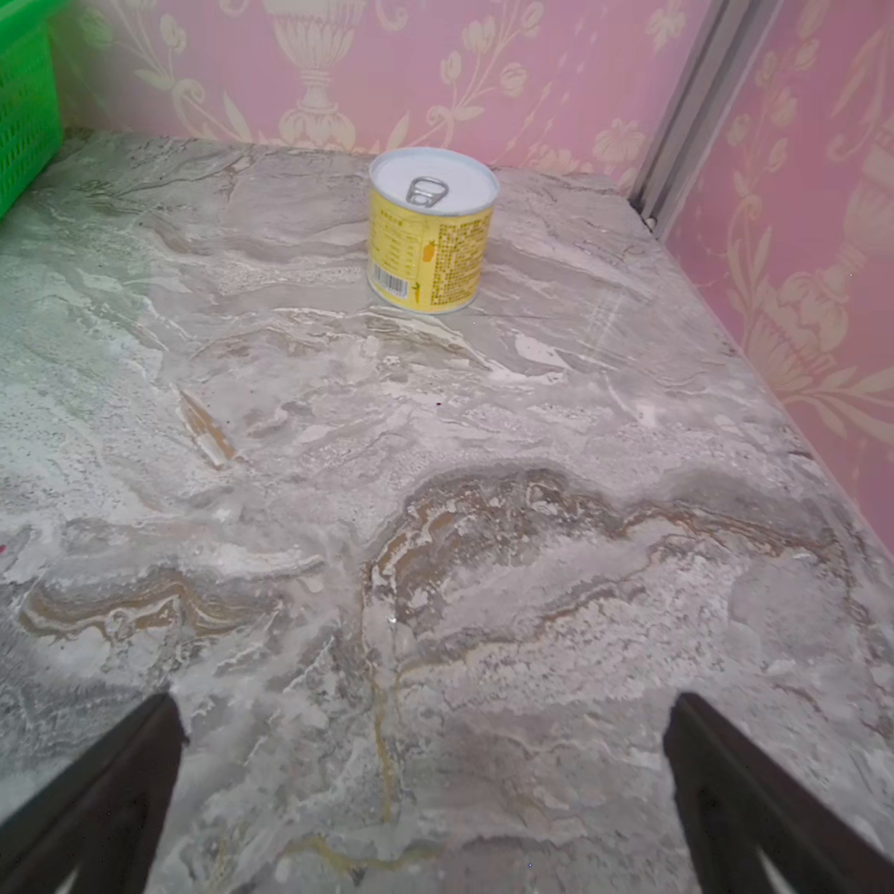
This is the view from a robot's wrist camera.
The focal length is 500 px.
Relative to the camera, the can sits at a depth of 11 inches.
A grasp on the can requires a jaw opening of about 3 inches.
